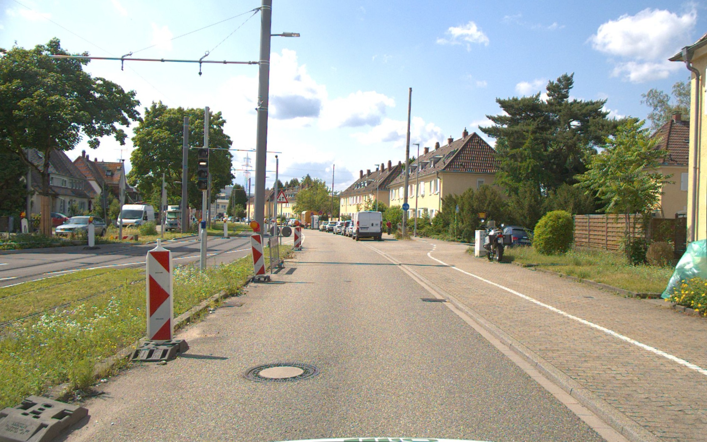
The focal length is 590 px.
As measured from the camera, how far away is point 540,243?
79.0 ft

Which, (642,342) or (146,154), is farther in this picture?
(146,154)

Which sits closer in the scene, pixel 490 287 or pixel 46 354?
pixel 46 354

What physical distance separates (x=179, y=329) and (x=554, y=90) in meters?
54.0

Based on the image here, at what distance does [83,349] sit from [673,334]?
25.0 ft

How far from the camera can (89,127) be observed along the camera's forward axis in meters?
34.0

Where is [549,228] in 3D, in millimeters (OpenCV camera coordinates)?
(7560, 428, 23578)

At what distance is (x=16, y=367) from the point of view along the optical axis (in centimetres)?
595

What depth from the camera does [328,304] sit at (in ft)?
35.8

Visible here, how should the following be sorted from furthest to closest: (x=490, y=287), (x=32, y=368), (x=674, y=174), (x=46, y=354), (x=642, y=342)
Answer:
(x=674, y=174), (x=490, y=287), (x=642, y=342), (x=46, y=354), (x=32, y=368)

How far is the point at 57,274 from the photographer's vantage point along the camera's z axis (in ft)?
56.0

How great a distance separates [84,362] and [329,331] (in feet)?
10.9

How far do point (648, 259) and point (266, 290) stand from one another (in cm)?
1198

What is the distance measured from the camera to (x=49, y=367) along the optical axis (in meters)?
5.88

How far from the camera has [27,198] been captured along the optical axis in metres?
45.1

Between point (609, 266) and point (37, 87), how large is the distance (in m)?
26.8

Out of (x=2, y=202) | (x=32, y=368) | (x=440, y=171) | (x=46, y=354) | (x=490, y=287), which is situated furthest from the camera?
(x=440, y=171)

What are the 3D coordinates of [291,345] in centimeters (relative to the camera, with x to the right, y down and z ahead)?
(-84, 151, 735)

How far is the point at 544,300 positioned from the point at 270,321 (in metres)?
5.69

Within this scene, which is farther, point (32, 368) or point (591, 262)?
point (591, 262)

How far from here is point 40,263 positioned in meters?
20.6

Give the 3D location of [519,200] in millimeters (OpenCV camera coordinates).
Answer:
(12962, -1301, 48049)

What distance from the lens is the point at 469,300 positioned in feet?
38.1
